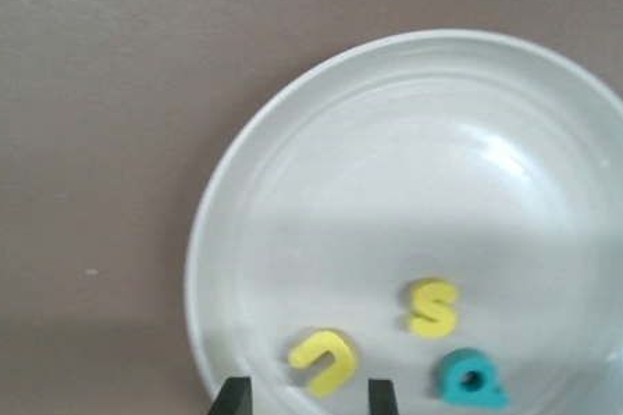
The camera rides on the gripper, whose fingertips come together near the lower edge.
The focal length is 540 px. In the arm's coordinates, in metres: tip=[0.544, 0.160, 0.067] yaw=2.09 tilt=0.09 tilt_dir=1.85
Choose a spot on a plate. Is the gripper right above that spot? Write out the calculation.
Plate: at (462, 158)
Going straight down, the gripper lands at: (306, 335)
Offset right in the picture ≈ 0.066 m
Offset up in the picture ≈ 0.074 m
Picture right, in the arm's axes = (cos(yaw), sin(yaw)) = (cos(2.09), sin(2.09)) = (-0.496, 0.868)
Picture up, in the arm's axes = (-sin(yaw), cos(yaw)) = (-0.868, -0.496)
Move = offset right · picture right + offset up · picture up = 0.066 · (-0.496, 0.868) + 0.074 · (-0.868, -0.496) = (-0.097, 0.021) m
Goal = tip + move = (0.544, 0.160) + (-0.097, 0.021) = (0.447, 0.181) m
Distance to move = √((-0.097)² + 0.021²) = 0.099 m
Lined up (within 0.02 m)? 0.099 ≥ 0.02, so no
